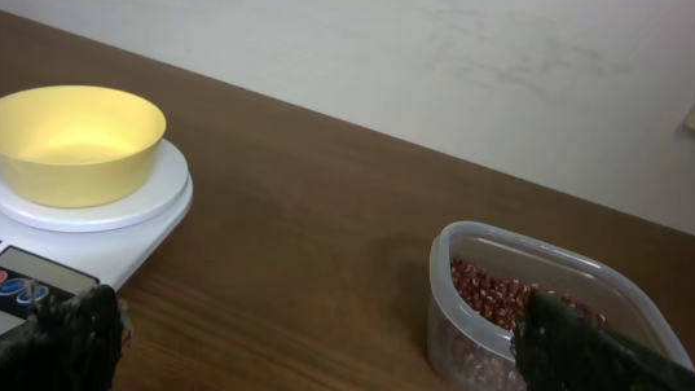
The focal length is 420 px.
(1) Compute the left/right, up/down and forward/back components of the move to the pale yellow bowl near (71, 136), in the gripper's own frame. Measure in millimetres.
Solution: left by 215 mm; down by 59 mm; forward by 254 mm
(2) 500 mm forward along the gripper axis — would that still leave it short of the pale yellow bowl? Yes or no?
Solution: no
